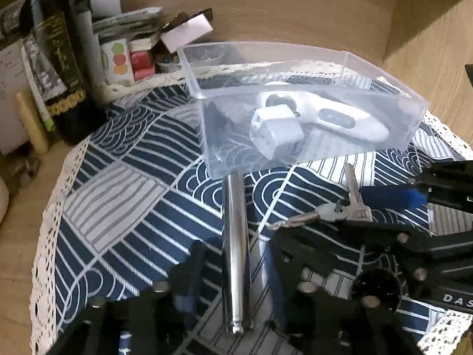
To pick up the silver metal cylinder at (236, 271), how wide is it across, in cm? 1.5cm
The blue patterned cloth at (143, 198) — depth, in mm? 149mm
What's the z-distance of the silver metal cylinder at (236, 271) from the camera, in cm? 10.9cm
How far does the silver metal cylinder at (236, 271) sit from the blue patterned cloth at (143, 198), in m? 0.088m
